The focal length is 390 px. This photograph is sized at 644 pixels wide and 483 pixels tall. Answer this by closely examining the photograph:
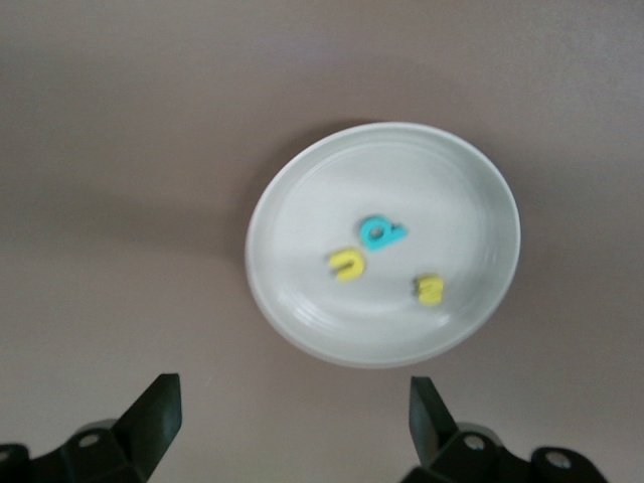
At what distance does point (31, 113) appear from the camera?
265mm

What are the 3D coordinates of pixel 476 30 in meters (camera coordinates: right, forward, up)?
(0.096, 0.243, 0.134)

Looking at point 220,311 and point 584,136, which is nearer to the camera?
point 584,136

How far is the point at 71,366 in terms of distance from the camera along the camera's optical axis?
0.364 metres

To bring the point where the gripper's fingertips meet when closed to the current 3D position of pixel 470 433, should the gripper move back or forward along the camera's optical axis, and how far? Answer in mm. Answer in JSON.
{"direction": "back", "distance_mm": 56}

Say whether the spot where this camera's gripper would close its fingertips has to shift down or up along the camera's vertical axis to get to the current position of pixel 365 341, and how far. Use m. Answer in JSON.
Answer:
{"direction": "down", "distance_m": 0.025}

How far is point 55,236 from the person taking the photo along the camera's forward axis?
0.306m

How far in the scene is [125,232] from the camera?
0.998 ft

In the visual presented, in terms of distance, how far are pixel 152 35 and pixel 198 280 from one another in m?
0.180

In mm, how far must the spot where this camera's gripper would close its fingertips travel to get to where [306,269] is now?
151

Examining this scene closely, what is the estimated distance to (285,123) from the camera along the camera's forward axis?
268 millimetres

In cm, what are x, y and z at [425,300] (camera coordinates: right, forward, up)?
(8.2, 31.9, -4.7)

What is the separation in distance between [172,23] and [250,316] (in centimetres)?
22.5

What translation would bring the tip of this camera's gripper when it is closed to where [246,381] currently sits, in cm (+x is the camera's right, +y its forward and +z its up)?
(-6.4, 20.8, -7.3)

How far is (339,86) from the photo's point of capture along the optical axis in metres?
0.257

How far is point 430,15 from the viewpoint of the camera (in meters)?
0.240

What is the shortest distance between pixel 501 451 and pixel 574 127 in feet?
0.815

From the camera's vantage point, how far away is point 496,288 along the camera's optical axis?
30.0cm

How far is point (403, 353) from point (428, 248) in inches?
3.73

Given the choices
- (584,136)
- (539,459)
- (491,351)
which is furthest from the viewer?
(491,351)

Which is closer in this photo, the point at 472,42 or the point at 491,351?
the point at 472,42

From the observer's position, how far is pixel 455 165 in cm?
26.8

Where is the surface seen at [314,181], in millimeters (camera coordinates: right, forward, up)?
(-7, 275, 43)

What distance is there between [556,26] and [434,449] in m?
0.260

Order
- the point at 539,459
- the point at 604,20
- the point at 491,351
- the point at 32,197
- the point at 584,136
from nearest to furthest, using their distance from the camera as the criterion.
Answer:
the point at 539,459 → the point at 604,20 → the point at 584,136 → the point at 32,197 → the point at 491,351

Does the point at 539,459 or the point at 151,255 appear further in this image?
the point at 151,255

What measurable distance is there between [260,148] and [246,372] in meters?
0.212
